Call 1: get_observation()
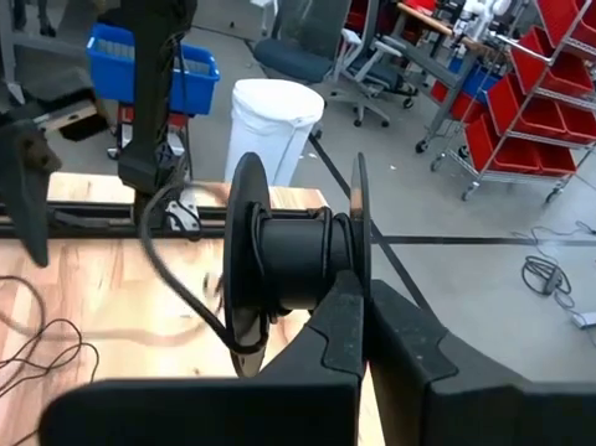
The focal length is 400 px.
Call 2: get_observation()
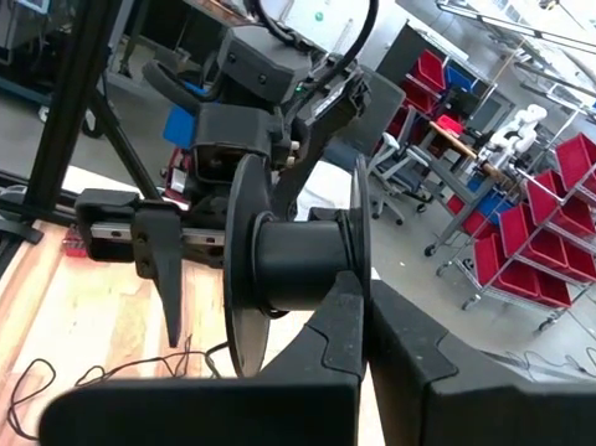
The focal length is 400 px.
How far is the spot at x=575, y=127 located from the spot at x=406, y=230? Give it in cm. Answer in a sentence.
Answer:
Taking depth into account, the spot at x=575, y=127 and the spot at x=406, y=230 are 171 centimeters apart.
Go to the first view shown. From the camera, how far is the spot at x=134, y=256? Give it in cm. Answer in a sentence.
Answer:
The spot at x=134, y=256 appears at a camera distance of 67 centimeters.
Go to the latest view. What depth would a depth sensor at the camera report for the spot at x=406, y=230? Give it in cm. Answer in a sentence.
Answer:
The camera is separated from the spot at x=406, y=230 by 395 centimeters.
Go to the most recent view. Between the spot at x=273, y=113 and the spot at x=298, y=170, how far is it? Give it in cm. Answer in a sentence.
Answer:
The Euclidean distance from the spot at x=298, y=170 to the spot at x=273, y=113 measures 38 centimeters.
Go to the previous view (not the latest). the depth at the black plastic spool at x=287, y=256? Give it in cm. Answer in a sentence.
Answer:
From the lens, the black plastic spool at x=287, y=256 is about 13 centimeters away.
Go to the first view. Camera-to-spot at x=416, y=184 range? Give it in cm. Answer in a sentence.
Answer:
The spot at x=416, y=184 is at a depth of 302 centimeters.
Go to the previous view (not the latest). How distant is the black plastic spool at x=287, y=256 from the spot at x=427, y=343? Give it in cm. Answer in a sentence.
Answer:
distance from the spot at x=427, y=343 to the black plastic spool at x=287, y=256 is roughly 7 centimeters
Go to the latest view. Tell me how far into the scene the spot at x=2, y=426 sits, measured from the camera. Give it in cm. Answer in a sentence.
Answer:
From the look of it, the spot at x=2, y=426 is 40 centimeters from the camera.
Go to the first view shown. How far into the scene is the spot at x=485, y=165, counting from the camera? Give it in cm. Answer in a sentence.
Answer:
In camera coordinates, the spot at x=485, y=165 has a depth of 294 centimeters.
